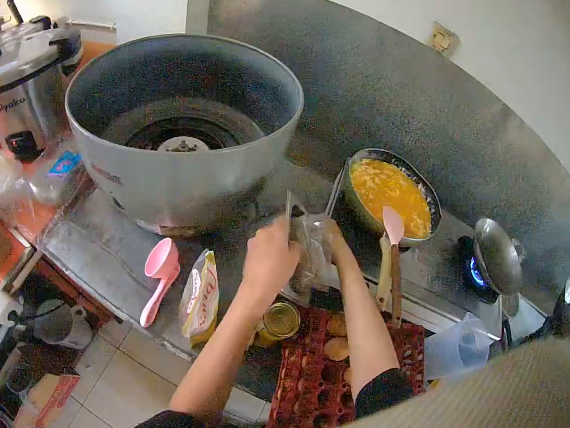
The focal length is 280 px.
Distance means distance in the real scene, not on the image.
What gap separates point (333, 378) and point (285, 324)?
0.464 feet

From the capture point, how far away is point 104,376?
103.6 centimetres

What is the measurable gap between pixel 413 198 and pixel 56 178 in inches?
38.17

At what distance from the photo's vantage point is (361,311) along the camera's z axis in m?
0.405

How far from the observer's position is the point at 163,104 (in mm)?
639

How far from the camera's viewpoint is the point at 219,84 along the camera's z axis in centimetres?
63.6

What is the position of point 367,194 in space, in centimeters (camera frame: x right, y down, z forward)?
(20.7, -4.8, 67.5)

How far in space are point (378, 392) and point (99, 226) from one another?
75.2cm

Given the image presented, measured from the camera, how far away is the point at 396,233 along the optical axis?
56.4 centimetres

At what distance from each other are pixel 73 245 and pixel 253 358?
20.56 inches

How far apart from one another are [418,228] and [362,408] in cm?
44.5

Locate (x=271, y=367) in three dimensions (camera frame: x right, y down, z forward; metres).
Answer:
(-0.017, 0.302, 0.494)

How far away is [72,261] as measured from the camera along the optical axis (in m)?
0.539

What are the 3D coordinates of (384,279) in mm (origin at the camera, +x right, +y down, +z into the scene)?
(188, 119, 489)

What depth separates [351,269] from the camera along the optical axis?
462 millimetres

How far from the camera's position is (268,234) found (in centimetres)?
39.4

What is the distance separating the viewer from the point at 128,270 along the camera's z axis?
0.577m
